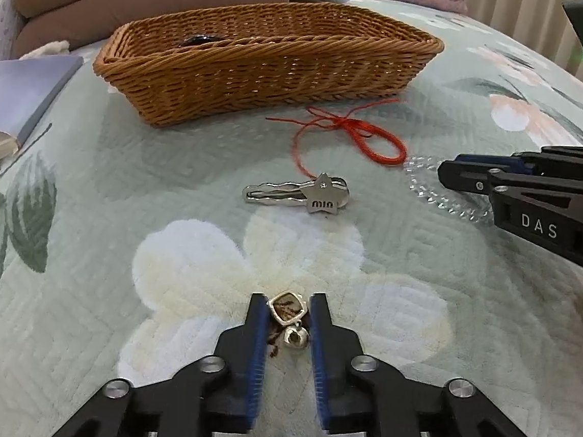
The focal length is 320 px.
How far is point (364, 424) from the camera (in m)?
0.067
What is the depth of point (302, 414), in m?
0.097
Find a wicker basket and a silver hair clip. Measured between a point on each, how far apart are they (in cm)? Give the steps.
Wicker basket: at (282, 54), depth ~ 17.9 cm
Silver hair clip: at (324, 194), depth ~ 15.9 cm
Gap across the image ~ 9.5 cm
Depth gap = 17.9 - 15.9 = 2.0 cm
Total distance = sqrt(gap across the image**2 + depth gap**2) = sqrt(9.5**2 + 2.0**2) = 9.7 cm
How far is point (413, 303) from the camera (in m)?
0.130
